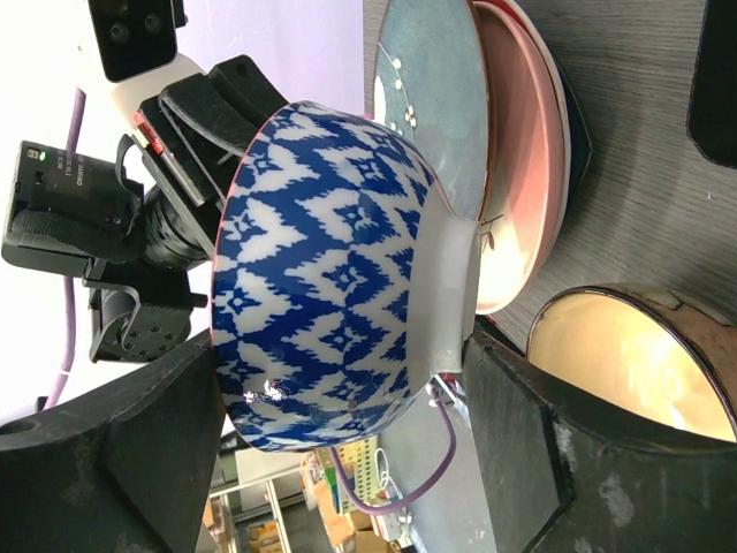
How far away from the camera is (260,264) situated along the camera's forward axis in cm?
11.7

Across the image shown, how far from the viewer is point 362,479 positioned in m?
0.894

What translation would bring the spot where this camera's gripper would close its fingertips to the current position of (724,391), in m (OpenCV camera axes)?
(0.139, 0.025, 0.037)

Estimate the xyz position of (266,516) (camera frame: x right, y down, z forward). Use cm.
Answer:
(-77.4, 181.5, 372.0)

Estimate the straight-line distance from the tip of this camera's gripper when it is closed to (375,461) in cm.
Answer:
80.3

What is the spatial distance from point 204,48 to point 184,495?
61.0 cm

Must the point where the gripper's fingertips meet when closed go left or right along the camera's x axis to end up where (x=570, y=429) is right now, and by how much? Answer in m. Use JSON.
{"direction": "right", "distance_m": 0.037}

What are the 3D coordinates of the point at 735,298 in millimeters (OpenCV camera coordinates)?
(176, 11, 241)

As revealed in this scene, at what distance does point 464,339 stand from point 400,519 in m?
0.751

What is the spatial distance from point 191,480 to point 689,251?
0.260m

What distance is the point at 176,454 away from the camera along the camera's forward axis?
0.100 meters

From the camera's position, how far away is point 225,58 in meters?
0.610

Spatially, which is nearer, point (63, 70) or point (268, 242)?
point (268, 242)

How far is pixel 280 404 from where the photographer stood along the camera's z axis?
0.127 meters

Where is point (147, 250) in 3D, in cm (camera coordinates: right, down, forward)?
(-13.5, -1.6, 30.1)

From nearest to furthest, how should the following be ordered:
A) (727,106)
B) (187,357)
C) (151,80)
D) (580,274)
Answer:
1. (187,357)
2. (727,106)
3. (151,80)
4. (580,274)

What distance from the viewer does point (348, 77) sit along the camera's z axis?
0.678 metres

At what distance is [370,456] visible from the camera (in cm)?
88.4

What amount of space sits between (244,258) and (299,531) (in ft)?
13.322

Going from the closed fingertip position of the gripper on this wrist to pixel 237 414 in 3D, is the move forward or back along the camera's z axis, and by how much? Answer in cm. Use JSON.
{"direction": "back", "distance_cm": 1.9}

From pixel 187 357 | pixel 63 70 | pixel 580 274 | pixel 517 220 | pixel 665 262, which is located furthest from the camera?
pixel 63 70

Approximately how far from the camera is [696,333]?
0.200 m

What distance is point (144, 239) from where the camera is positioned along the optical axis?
0.970 feet

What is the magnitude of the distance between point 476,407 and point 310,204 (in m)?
0.067

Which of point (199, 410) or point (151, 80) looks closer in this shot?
point (199, 410)

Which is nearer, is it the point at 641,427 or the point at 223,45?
the point at 641,427
